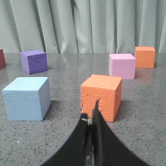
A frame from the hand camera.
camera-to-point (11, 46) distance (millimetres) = 794
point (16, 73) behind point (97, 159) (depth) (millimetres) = 454
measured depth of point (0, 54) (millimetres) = 584
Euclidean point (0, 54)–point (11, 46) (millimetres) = 228
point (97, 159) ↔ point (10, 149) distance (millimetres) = 201
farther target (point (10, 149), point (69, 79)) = point (69, 79)
